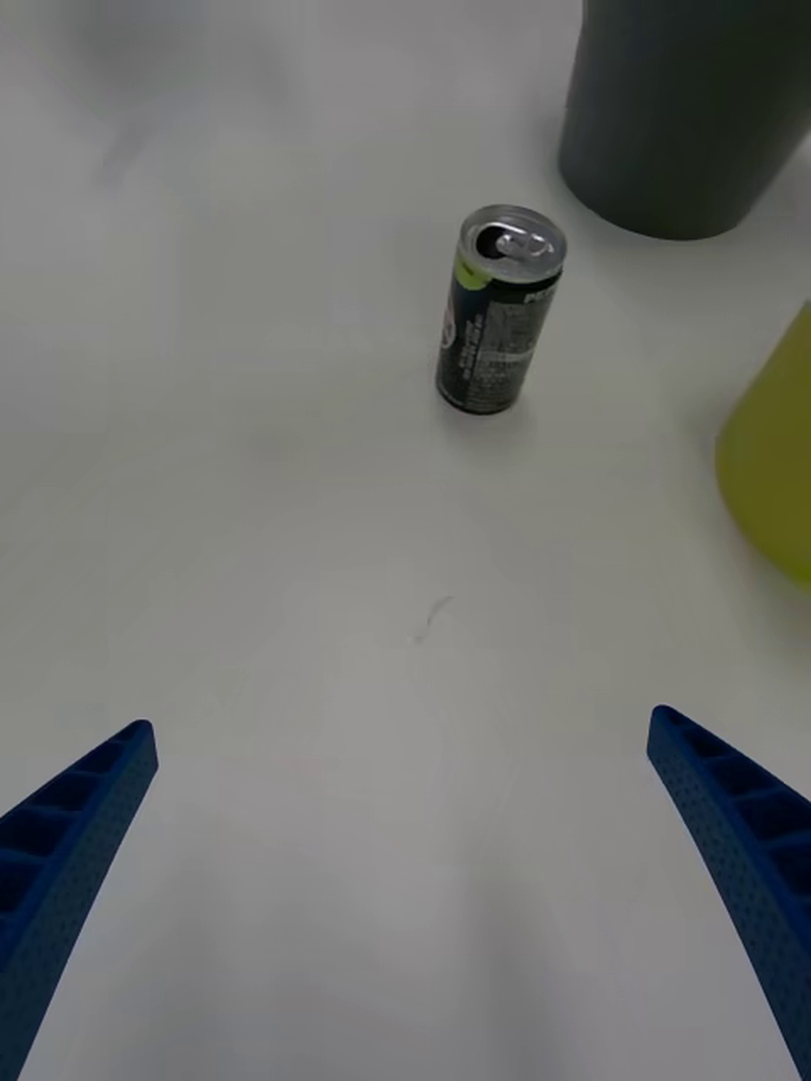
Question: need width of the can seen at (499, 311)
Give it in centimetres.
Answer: 4.9 cm

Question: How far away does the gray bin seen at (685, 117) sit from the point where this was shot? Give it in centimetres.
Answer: 40.2 cm

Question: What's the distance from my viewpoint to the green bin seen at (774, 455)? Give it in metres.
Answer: 0.328 m

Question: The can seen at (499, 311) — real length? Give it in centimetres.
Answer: 11.1 cm

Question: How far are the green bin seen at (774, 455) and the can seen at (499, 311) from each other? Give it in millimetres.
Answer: 155 mm

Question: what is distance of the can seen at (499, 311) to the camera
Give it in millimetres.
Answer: 317 mm

